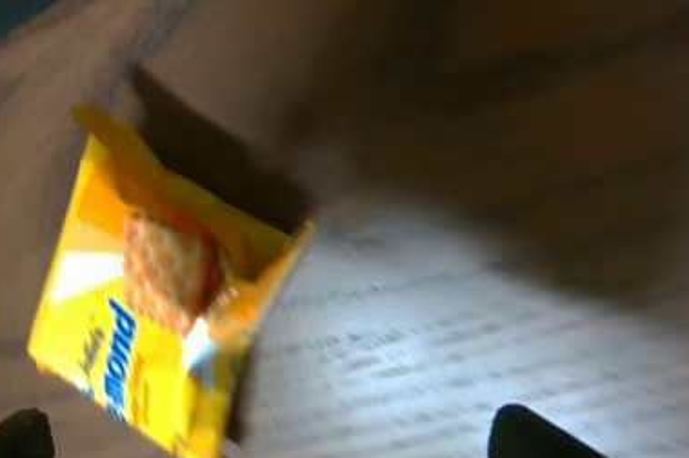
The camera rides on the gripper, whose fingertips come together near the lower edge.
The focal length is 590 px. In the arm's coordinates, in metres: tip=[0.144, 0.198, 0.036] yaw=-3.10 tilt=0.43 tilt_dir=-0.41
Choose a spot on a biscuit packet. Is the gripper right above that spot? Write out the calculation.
Biscuit packet: pixel (169, 266)
Where the gripper would land: (343, 339)
Offset right in the image ≈ -0.028 m
Offset up in the image ≈ 0.023 m
Image right, in the arm's axes = (cos(yaw), sin(yaw)) = (cos(-3.10), sin(-3.10)) = (-0.999, -0.042)
Image up, in the arm's axes = (-sin(yaw), cos(yaw)) = (0.042, -0.999)
Move = offset right × image right + offset up × image up = -0.028 × (-0.999, -0.042) + 0.023 × (0.042, -0.999) = (0.029, -0.022) m
Goal = tip + move = (0.144, 0.198) + (0.029, -0.022) = (0.173, 0.176) m
Distance to move = √(0.029² + (-0.022)²) = 0.036 m
Lined up (within 0.02 m)? 0.036 ≥ 0.02, so no
